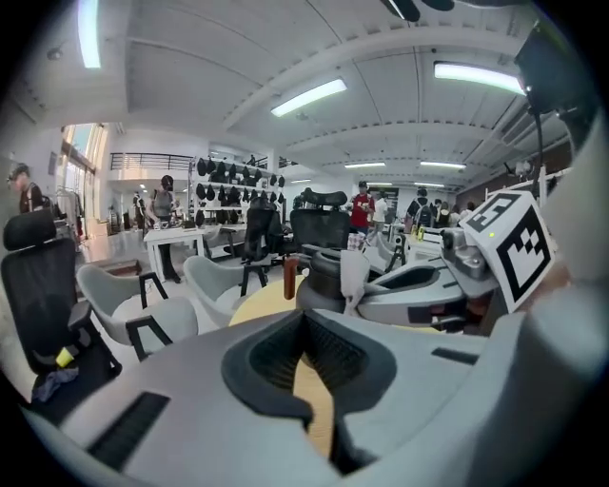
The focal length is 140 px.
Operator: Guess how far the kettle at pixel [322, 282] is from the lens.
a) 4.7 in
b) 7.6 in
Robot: b) 7.6 in
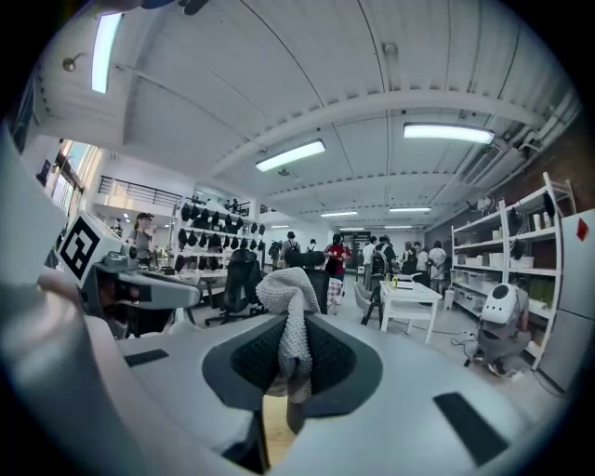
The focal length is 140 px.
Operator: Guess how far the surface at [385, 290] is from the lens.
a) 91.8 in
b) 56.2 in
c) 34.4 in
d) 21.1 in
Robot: b) 56.2 in
